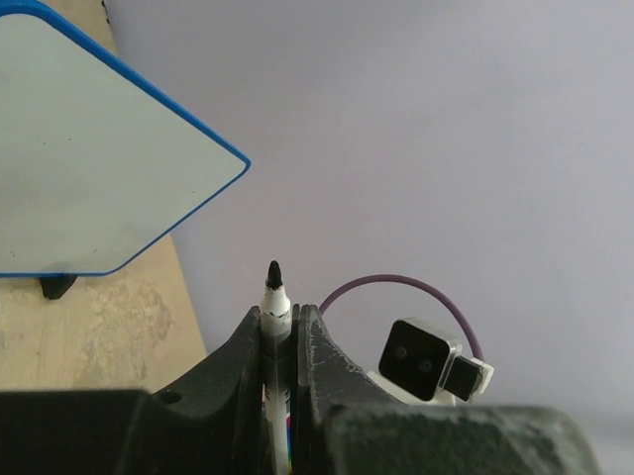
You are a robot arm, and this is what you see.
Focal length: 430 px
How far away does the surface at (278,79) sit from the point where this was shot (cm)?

Close to 69.6 cm.

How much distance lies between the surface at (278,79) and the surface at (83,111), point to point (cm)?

roughly 49.2 cm

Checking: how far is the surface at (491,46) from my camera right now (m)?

I'd say 0.644 m.

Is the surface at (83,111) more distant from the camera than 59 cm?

no

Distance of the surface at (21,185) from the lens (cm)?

I'd estimate 26.9 cm.

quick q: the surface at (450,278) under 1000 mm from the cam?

yes

